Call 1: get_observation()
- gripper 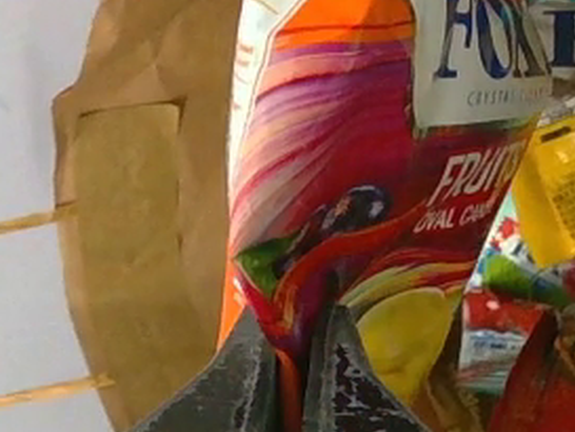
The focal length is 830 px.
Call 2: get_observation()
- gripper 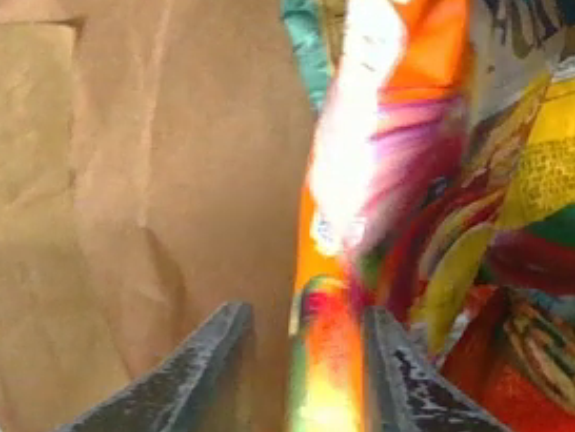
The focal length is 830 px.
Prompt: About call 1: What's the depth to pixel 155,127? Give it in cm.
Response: It's 31.8 centimetres away.

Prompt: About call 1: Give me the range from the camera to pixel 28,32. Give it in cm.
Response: Depth: 39.0 centimetres.

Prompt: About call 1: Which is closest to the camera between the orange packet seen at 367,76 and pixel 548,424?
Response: Should be the orange packet seen at 367,76.

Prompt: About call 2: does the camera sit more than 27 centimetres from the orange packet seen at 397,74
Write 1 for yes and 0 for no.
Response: 0

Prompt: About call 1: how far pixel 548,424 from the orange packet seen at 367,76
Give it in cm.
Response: Roughly 13.5 centimetres in a straight line.

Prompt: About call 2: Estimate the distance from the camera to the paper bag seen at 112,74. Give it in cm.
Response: Around 29.1 centimetres.

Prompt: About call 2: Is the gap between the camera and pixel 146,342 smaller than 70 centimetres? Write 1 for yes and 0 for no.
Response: 1

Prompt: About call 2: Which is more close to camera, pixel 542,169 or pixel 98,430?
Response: Pixel 98,430, by the look of it.

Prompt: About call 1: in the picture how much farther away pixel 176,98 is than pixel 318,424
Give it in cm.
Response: Just about 22.2 centimetres.

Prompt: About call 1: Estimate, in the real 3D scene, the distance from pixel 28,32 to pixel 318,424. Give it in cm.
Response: That's roughly 33.8 centimetres.

